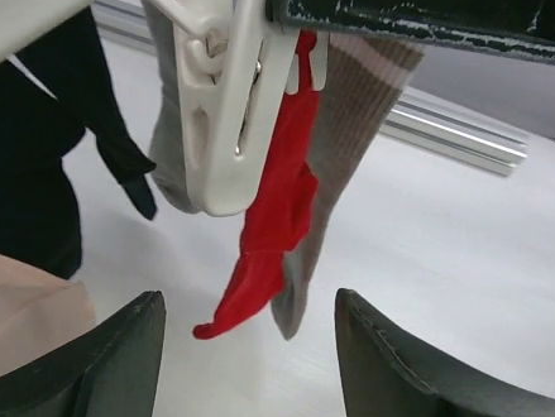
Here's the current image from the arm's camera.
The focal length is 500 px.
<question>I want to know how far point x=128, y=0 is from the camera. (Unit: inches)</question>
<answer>27.6 inches</answer>
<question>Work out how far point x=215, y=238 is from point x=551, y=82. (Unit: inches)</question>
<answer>19.1 inches</answer>
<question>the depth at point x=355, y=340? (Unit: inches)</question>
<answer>4.6 inches</answer>
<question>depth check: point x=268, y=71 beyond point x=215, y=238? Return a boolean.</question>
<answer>false</answer>
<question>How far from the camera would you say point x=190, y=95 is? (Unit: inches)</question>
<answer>4.2 inches</answer>
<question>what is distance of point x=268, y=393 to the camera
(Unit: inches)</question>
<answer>17.3 inches</answer>
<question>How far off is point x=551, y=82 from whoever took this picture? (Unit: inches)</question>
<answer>26.4 inches</answer>
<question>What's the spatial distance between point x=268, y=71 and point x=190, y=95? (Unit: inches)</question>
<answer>0.7 inches</answer>
